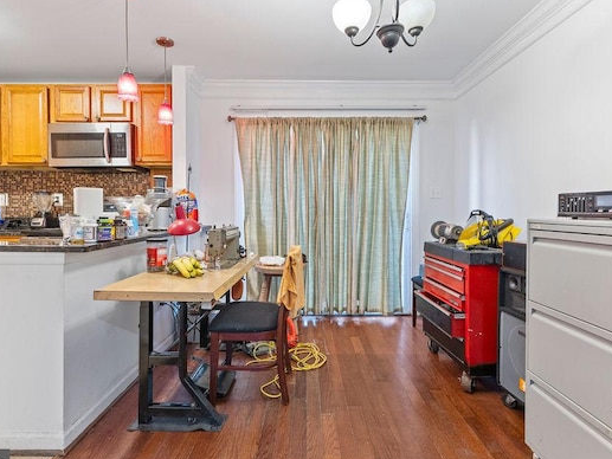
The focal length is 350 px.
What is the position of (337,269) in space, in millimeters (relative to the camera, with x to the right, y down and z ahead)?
(334, 412, 3682)

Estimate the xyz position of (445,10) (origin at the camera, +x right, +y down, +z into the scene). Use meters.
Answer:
(0.94, -1.48, 2.33)

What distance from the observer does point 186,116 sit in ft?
10.8

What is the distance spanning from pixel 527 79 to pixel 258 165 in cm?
243

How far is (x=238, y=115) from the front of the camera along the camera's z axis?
12.2 ft

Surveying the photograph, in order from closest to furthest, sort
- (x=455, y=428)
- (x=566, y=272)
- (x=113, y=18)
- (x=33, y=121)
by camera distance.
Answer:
(x=566, y=272)
(x=455, y=428)
(x=113, y=18)
(x=33, y=121)

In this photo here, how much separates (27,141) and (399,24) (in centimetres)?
377

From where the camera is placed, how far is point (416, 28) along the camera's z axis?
62.4 inches

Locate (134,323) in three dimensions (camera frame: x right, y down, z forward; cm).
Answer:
(-118, 64, 242)

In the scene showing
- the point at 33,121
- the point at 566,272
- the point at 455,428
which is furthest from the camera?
the point at 33,121

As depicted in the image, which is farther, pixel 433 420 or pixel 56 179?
pixel 56 179

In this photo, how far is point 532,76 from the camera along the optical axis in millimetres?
2496

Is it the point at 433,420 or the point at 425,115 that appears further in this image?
the point at 425,115

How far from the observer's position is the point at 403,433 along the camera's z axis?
1.83 m

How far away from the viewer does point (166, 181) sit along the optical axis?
354 cm

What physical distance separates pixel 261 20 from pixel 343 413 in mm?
2628

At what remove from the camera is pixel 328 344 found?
9.82ft

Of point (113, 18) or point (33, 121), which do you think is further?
point (33, 121)

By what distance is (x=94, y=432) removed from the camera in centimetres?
183

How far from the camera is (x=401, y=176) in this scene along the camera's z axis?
144 inches

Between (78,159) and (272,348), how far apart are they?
2.59 m

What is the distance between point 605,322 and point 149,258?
212 cm

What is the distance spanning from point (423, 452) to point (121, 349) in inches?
72.0
